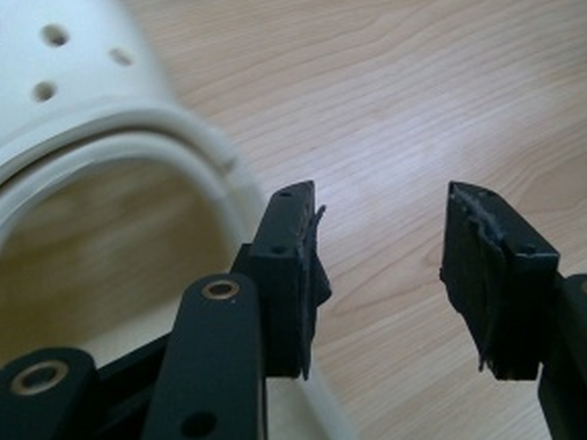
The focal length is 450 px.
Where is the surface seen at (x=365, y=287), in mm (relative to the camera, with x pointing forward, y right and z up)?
(196, 32, -30)

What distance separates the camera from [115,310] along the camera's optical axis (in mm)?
184

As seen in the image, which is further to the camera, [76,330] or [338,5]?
[338,5]

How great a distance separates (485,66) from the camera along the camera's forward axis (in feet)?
0.79

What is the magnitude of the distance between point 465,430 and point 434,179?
0.376ft

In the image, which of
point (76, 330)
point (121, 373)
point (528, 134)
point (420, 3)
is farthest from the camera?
point (420, 3)

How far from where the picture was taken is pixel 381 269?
19.9cm

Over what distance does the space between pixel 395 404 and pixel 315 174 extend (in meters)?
0.11

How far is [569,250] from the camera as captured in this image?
211 mm

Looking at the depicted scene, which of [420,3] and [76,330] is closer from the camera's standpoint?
[76,330]

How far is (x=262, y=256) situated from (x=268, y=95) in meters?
0.16

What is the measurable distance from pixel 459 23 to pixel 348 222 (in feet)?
0.47

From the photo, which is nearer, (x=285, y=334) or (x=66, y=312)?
(x=285, y=334)

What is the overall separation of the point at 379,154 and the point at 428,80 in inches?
2.19

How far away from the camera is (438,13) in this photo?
0.817ft

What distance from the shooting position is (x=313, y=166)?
0.21 metres

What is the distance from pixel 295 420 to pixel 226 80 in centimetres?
15.8

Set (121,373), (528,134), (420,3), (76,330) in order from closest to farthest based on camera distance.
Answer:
(121,373)
(76,330)
(528,134)
(420,3)

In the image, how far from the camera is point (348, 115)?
22.2 cm

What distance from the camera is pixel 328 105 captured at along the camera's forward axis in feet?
0.73

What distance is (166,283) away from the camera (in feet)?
0.62

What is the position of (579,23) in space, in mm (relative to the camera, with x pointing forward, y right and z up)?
(259, 180, 124)

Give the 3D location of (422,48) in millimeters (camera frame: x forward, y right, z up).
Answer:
(240, 72, 96)
